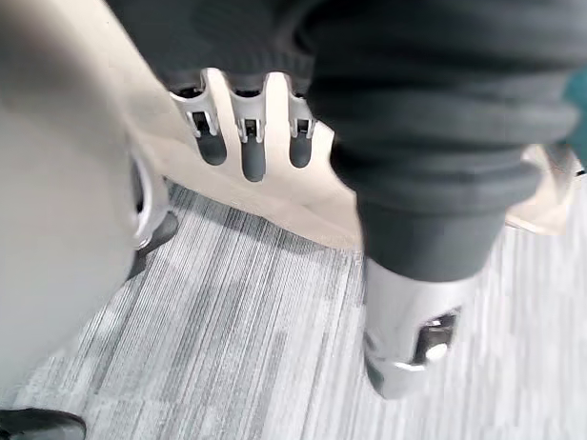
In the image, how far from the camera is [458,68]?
1.57 inches

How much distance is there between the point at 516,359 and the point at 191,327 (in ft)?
4.296

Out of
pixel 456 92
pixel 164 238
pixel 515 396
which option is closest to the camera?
pixel 456 92

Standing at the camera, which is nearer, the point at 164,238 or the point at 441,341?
the point at 441,341

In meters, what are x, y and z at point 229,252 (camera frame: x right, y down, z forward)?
(-0.143, 0.072, 0.637)

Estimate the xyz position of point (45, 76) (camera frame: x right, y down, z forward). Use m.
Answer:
(-0.117, -0.068, 0.140)

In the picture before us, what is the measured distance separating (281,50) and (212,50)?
2.8 cm

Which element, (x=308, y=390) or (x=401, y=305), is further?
(x=308, y=390)

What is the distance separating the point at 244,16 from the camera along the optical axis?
62 mm

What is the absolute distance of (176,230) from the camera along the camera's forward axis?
23.27 inches

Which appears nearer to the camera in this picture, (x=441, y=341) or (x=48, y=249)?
(x=441, y=341)

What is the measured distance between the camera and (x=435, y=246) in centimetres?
6.3

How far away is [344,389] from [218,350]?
348 millimetres

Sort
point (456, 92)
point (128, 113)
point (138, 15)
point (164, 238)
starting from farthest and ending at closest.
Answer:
point (164, 238)
point (128, 113)
point (138, 15)
point (456, 92)

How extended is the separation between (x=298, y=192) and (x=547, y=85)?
34.7 cm

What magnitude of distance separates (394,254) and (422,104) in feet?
0.115

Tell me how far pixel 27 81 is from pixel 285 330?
0.635m

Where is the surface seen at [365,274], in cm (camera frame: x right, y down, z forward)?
(2.0, 1.5, 7.8)

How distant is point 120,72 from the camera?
26.2 centimetres

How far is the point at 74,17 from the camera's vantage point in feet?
0.756

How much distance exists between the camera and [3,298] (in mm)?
123

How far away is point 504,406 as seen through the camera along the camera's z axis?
1.054 metres

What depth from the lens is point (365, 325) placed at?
86 mm
